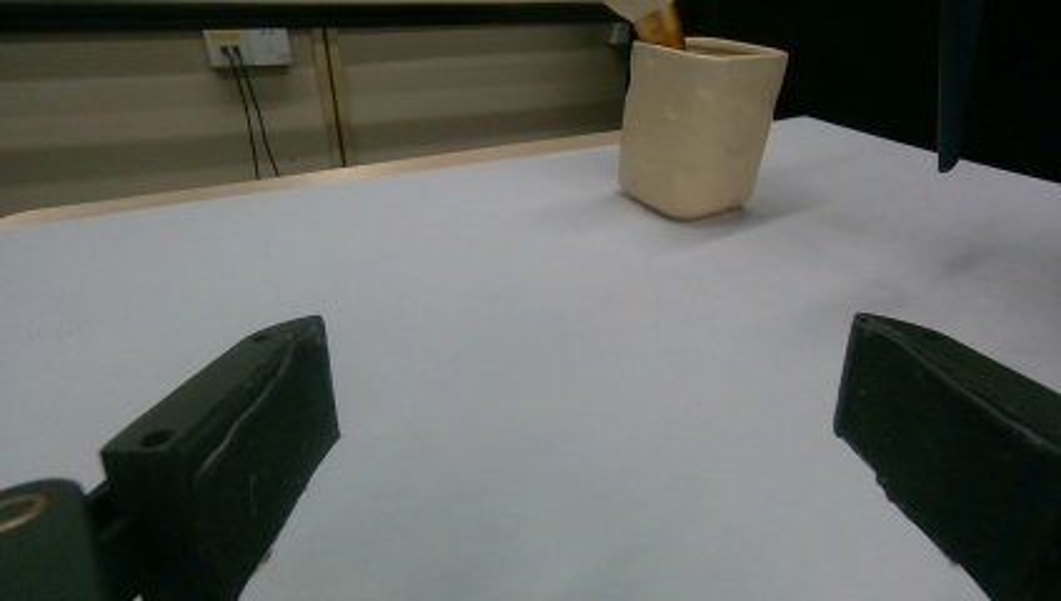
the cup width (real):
96 millimeters.
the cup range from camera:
339 millimeters.
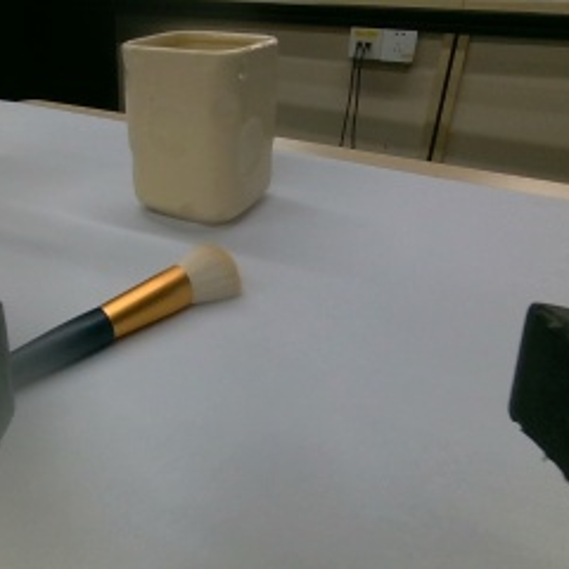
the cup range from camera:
303 millimeters.
